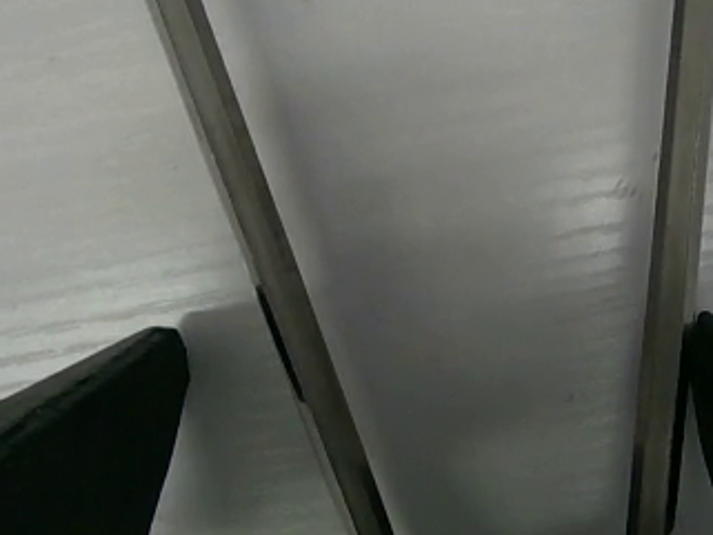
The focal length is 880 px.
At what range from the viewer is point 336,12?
151mm

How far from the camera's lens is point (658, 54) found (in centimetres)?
14.3

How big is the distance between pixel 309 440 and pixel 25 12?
89mm

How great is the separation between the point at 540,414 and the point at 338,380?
35 mm

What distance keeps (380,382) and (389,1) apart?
66mm

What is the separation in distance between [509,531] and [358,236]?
2.24 inches

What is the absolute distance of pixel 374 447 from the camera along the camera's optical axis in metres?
0.15

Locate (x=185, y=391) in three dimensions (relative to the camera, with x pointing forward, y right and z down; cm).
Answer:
(15.4, -2.8, 2.1)

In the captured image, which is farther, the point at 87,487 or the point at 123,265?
the point at 123,265

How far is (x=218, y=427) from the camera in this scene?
0.16 m

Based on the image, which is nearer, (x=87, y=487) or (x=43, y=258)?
(x=87, y=487)

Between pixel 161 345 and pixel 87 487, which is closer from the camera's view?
pixel 87 487

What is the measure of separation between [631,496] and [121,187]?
10.3cm

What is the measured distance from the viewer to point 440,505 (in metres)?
0.15

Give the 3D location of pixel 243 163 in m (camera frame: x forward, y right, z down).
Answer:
(0.154, -0.019, -0.018)

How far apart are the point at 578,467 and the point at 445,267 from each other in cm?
4.1

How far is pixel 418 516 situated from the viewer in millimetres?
153

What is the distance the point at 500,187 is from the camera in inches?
5.83

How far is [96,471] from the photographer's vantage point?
0.12 meters

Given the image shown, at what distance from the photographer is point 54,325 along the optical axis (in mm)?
160

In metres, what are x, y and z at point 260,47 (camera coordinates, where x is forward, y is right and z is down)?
(0.153, -0.016, -0.038)
